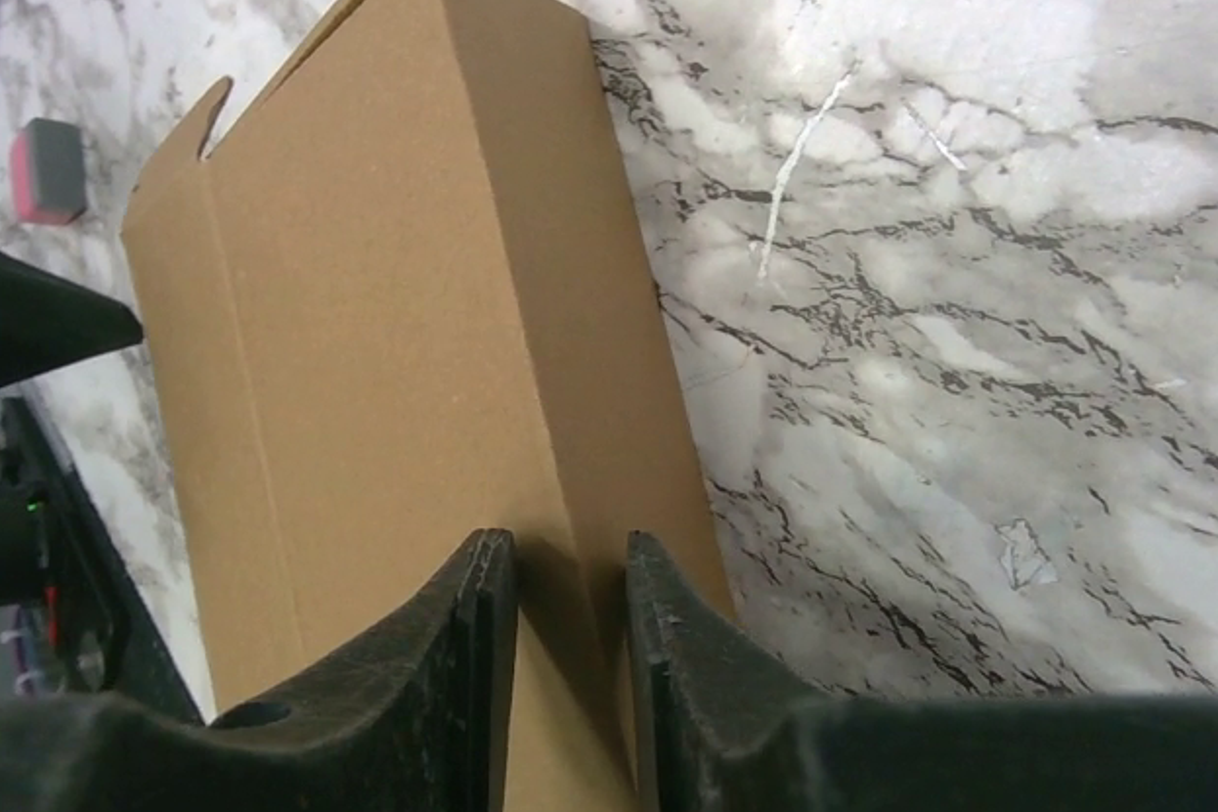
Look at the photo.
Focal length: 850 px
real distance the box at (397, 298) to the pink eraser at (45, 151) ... 349 mm.
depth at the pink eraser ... 406 mm.
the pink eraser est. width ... 35 mm.
